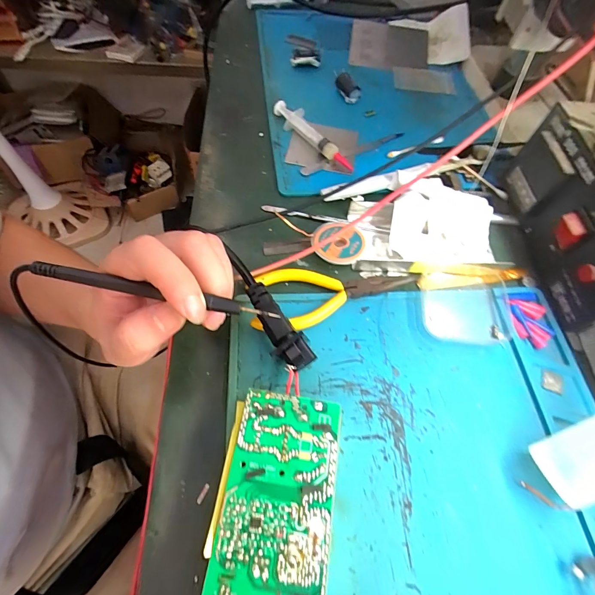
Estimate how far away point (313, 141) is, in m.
0.324
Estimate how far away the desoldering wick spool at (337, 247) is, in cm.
27.6
